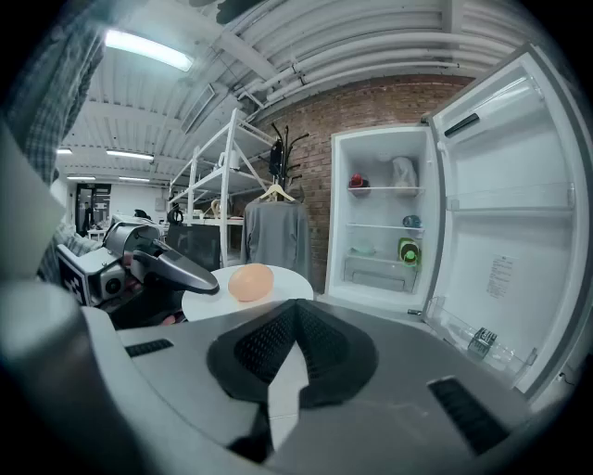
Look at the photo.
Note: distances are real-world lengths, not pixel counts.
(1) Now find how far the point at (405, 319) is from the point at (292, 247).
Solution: 71.8 centimetres.
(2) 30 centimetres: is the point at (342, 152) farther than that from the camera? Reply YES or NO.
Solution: YES.
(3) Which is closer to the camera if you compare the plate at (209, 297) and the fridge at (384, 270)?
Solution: The plate.
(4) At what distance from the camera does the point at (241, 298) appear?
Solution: 14.3 centimetres.
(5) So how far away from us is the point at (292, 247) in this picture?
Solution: 91.4 centimetres.
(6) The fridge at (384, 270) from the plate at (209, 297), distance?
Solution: 75.3 centimetres.
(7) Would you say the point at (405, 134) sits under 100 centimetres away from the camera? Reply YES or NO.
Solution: YES.
